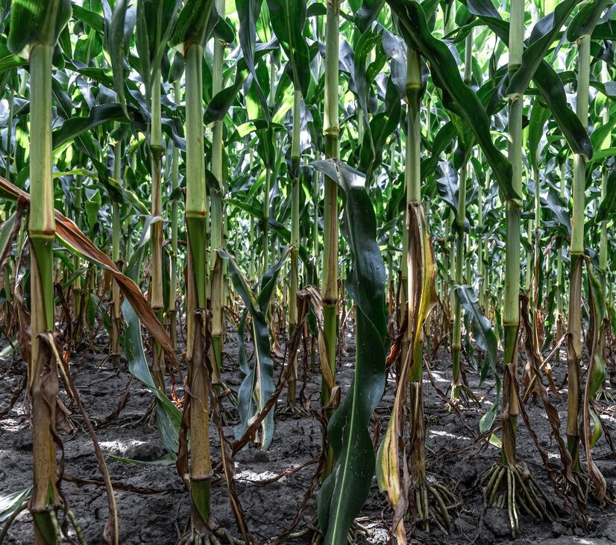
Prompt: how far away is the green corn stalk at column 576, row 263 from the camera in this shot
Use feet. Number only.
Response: 4.2

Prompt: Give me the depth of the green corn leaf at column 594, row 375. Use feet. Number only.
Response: 4.1

